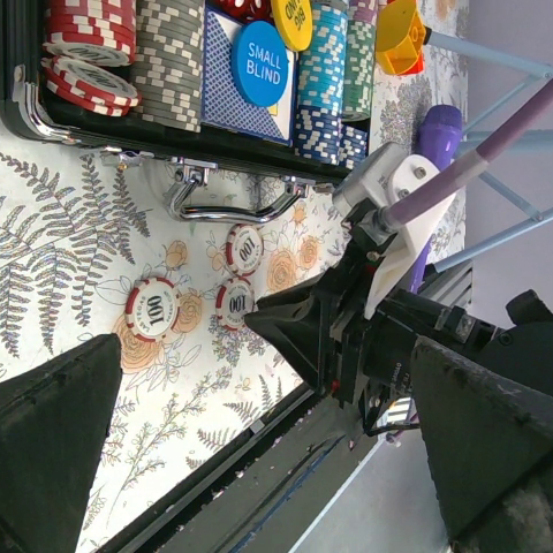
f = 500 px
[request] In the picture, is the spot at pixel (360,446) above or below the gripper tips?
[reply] below
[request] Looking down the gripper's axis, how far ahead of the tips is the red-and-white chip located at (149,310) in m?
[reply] 0.097
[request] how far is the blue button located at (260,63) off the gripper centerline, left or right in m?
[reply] left 0.003
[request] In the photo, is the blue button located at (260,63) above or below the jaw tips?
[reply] above
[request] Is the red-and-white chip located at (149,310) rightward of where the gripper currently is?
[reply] no
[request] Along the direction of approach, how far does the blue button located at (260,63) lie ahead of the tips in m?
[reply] 0.220
